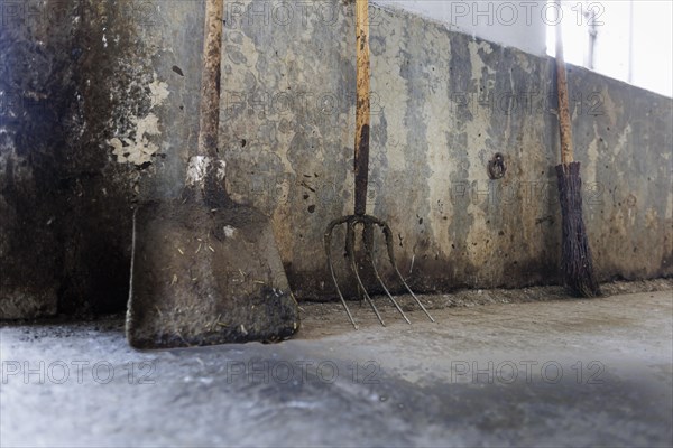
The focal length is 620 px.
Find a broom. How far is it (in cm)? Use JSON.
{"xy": [572, 196], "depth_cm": 193.0}
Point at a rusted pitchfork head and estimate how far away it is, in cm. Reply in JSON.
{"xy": [369, 258], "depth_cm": 154.3}
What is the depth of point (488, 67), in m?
1.839
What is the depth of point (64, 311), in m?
1.285
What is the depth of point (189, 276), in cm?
119.1
